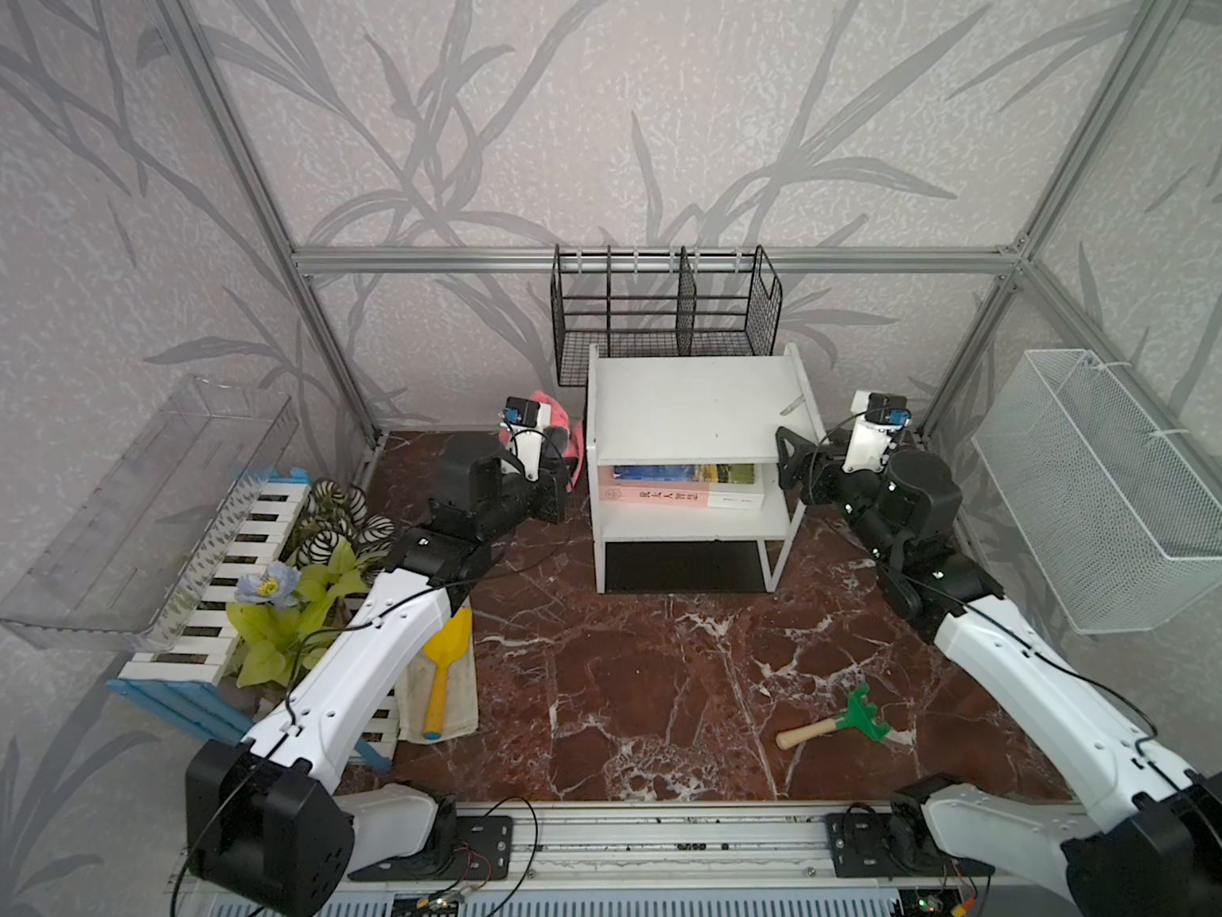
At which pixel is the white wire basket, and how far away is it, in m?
(1099, 534), 0.804 m
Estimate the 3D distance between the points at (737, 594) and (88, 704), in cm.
85.1
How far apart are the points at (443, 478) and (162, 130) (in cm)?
61.0
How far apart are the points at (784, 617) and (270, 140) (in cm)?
105.7
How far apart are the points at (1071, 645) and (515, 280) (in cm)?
106.1
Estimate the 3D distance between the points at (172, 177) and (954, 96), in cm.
104.1
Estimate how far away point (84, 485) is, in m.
0.62
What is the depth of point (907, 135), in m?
0.85
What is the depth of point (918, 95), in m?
0.81
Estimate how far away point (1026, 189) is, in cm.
89.5
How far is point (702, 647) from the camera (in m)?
0.93
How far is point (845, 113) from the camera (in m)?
0.82
